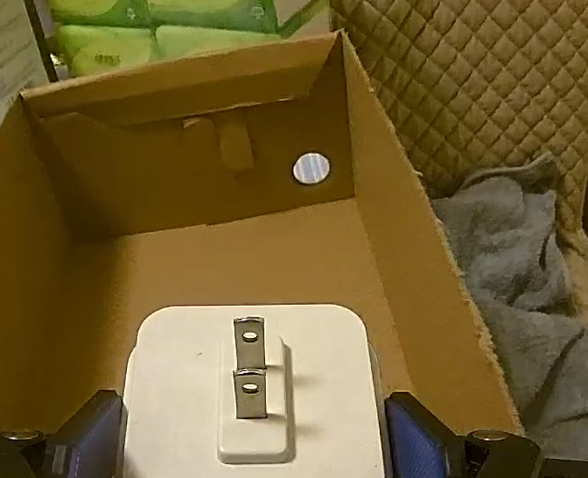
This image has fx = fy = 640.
<question>Which sits closer to the camera, the quilted chair at pixel column 466, row 11 or the white plug adapter at pixel column 252, row 432, in this frame? Answer in a sentence.</question>
<answer>Out of the quilted chair at pixel column 466, row 11 and the white plug adapter at pixel column 252, row 432, closest to the camera is the white plug adapter.</answer>
<question>From the camera, how far is the spot at pixel column 324, row 243? Answer in a sentence.</question>
<answer>The spot at pixel column 324, row 243 lies at roughly 0.433 meters from the camera.</answer>
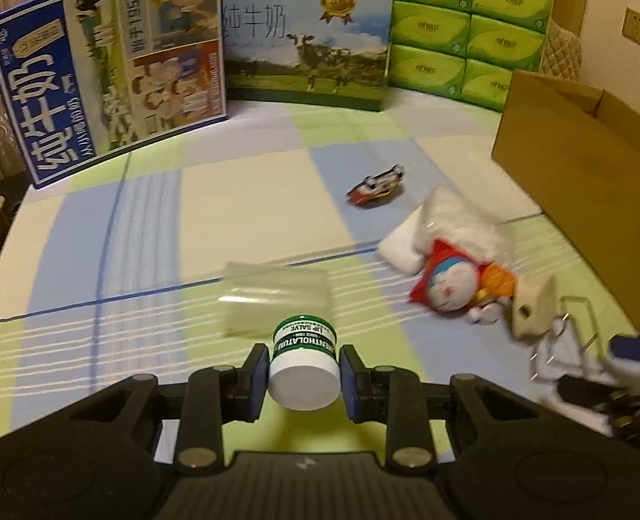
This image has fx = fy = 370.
<question>Which sits closer to the camera, the lip salve jar at pixel column 304, row 368 or the spot at pixel column 369, row 111, in this frame? Answer in a sentence.</question>
<answer>Out of the lip salve jar at pixel column 304, row 368 and the spot at pixel column 369, row 111, closest to the camera is the lip salve jar at pixel column 304, row 368.</answer>
<question>From the camera, how far is the checked sheet at pixel column 236, row 182? Answer in a sentence.</question>
<answer>The checked sheet at pixel column 236, row 182 lies at roughly 0.365 meters from the camera.</answer>
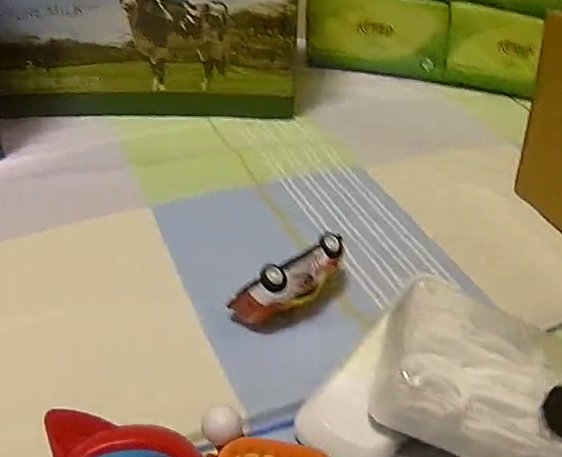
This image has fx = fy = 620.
<question>Which sits closer to the camera, the checked bedsheet at pixel column 40, row 305 or the spot at pixel column 56, row 5, in this frame? Answer in a sentence.</question>
<answer>Out of the checked bedsheet at pixel column 40, row 305 and the spot at pixel column 56, row 5, closest to the camera is the checked bedsheet at pixel column 40, row 305.</answer>
<question>From the camera, how far is the toy car at pixel column 289, row 288? Answer in a sentence.</question>
<answer>The toy car at pixel column 289, row 288 lies at roughly 0.268 meters from the camera.</answer>
